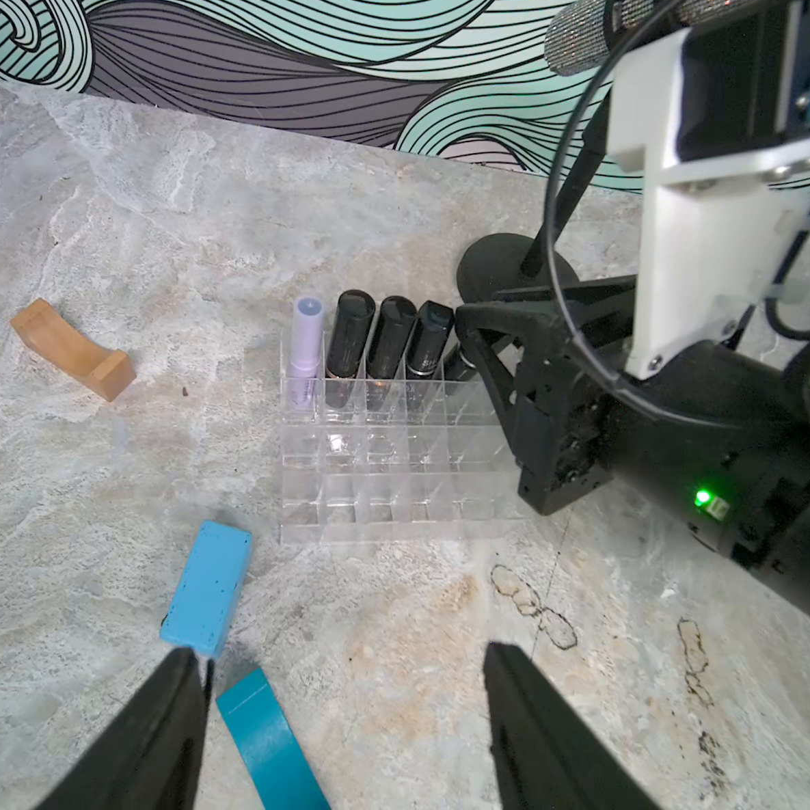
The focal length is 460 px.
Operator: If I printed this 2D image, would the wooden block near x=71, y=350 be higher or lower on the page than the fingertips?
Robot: In the 2D image, the wooden block near x=71, y=350 appears higher than the fingertips.
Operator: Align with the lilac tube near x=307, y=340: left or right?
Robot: Left.
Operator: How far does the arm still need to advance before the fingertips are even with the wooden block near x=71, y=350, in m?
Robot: Looks like 0.224 meters.
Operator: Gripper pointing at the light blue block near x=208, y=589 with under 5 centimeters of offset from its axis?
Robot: no
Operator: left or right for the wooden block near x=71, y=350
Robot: The answer is left.
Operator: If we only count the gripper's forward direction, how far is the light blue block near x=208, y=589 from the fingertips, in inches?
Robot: About 4.1 inches, forward only.
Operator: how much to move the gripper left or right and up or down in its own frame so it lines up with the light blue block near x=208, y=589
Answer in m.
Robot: Go 0.068 meters to the left and 0.092 meters down.
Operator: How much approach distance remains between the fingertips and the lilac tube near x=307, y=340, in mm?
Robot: About 173 millimeters, forward only.
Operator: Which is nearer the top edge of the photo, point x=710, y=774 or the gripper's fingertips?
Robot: The gripper's fingertips are closer to the top edge than point x=710, y=774.
